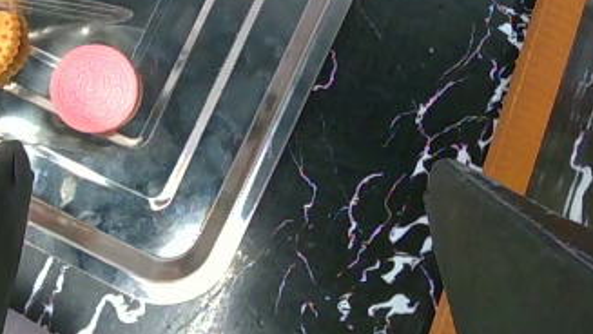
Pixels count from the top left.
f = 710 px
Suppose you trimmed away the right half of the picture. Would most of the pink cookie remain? yes
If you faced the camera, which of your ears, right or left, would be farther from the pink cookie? left
